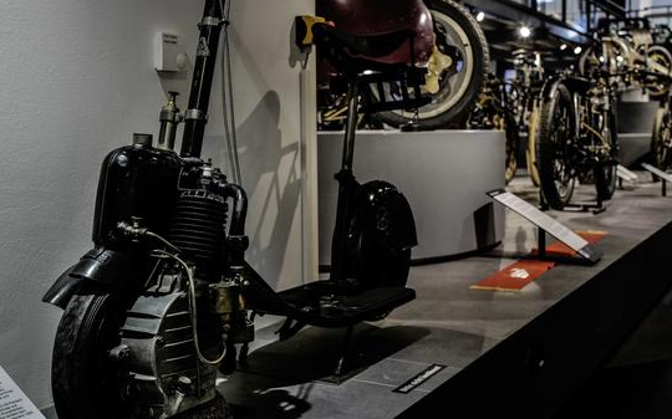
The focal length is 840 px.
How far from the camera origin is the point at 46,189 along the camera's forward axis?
207cm

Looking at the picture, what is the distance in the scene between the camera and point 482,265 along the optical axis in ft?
14.0

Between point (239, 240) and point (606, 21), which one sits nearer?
point (239, 240)

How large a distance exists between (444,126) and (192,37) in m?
2.84

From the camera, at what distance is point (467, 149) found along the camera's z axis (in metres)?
4.47

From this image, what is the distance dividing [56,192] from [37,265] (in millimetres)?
187

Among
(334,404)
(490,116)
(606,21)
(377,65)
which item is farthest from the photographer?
(606,21)

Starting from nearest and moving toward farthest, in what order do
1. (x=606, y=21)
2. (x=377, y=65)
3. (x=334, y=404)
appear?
(x=334, y=404), (x=377, y=65), (x=606, y=21)

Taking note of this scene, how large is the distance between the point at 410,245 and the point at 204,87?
1127 mm

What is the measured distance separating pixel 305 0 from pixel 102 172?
168cm

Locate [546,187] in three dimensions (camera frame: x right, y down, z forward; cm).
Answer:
(147, -16, 585)

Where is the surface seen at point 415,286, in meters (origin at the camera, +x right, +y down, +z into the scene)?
(0.35, 0.34, 3.73)

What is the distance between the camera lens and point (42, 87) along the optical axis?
205 cm

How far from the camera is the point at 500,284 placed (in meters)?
3.64

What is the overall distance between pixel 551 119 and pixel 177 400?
4387mm

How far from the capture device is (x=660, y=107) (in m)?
9.39

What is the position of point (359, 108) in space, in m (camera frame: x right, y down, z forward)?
(0.09, -0.38, 3.17)

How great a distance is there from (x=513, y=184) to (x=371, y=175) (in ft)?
16.6

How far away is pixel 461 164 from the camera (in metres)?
4.45

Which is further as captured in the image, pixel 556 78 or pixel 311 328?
pixel 556 78

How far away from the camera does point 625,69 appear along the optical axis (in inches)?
305

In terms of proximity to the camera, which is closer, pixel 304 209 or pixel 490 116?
pixel 304 209

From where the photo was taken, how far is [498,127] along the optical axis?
349 inches
